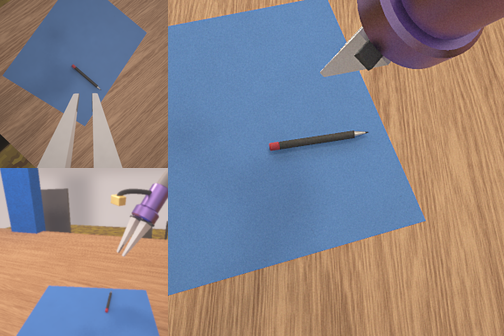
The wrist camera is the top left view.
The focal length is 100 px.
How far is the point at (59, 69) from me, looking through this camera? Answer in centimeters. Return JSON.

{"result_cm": 32.7}

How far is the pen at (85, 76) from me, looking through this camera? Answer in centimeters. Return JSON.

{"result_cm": 32.2}

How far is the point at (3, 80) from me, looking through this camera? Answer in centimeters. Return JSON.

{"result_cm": 32.1}

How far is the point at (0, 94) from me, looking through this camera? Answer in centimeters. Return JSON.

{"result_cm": 32.2}

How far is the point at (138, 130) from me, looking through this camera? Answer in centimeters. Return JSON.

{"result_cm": 34.8}

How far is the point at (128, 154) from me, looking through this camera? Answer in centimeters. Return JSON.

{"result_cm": 34.8}

